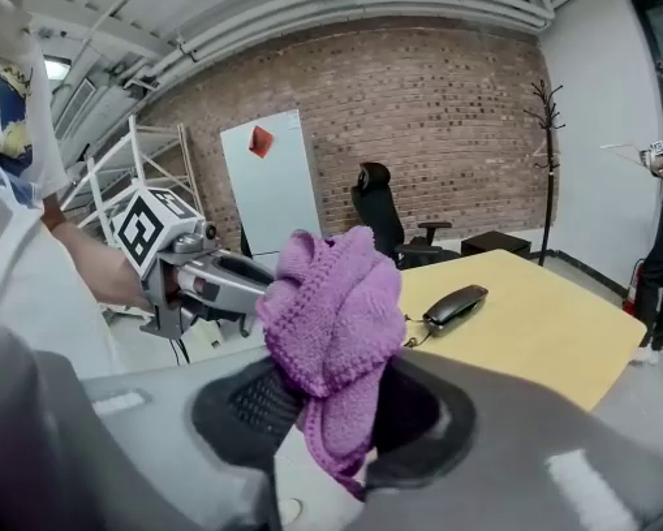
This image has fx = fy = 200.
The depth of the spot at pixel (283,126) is 94 centimetres.
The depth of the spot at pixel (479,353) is 31 centimetres.
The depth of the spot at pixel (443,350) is 34 centimetres.
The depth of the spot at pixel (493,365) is 28 centimetres.
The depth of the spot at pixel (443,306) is 37 centimetres.
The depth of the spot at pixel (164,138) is 131 centimetres.
